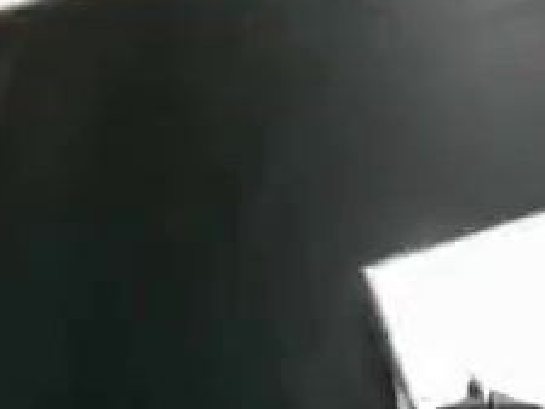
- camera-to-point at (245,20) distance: 51.9 centimetres.
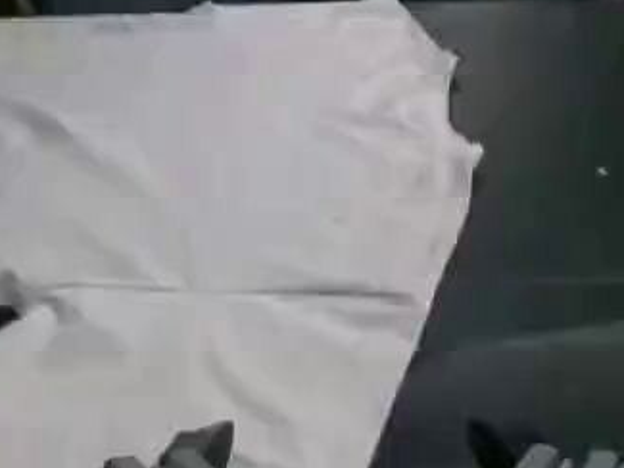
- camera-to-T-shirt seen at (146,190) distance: 41.2 centimetres.
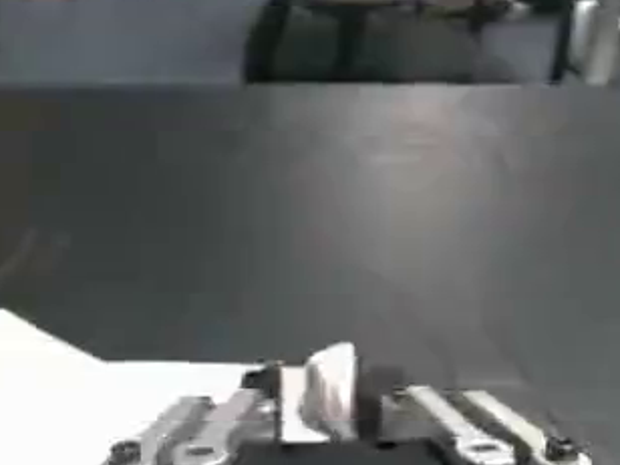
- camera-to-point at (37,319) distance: 26.8 centimetres.
